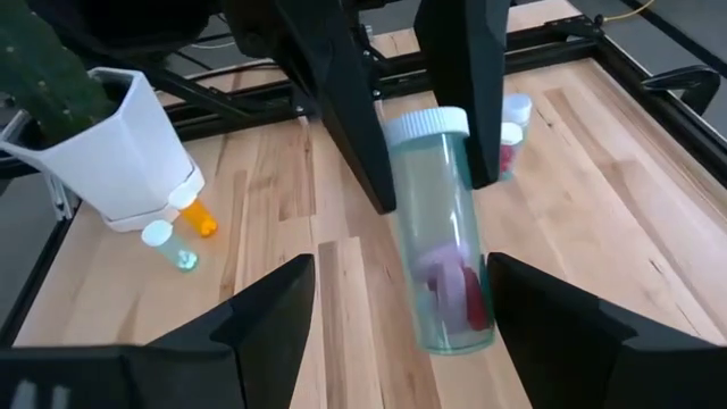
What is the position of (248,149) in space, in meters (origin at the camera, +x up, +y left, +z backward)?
(0.073, 0.165, -0.492)

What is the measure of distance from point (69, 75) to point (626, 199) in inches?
21.32

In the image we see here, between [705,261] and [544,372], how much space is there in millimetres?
347

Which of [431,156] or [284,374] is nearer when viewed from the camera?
[284,374]

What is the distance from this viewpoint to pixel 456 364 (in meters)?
0.294

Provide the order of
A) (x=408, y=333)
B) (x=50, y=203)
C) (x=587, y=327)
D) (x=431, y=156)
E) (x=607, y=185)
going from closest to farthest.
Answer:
(x=587, y=327) < (x=431, y=156) < (x=408, y=333) < (x=607, y=185) < (x=50, y=203)

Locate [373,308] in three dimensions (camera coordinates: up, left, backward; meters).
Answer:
(-0.094, -0.002, -0.333)

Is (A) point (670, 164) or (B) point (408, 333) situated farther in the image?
(A) point (670, 164)

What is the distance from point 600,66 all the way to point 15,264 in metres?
0.776

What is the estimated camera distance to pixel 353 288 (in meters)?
0.347

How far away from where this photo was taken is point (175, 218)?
0.432 metres

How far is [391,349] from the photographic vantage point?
308 millimetres

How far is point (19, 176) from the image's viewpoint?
533 millimetres

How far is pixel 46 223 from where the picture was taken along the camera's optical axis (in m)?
0.462

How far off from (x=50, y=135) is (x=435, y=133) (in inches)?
16.01

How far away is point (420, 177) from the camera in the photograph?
10.1cm

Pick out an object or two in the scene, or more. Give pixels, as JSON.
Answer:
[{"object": "clear bottle", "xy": [441, 232]}]

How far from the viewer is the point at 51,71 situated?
1.044 feet
